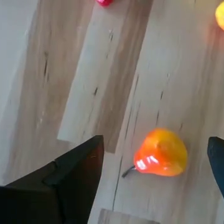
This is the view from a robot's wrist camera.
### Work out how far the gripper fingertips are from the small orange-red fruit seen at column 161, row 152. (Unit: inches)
0.5 inches

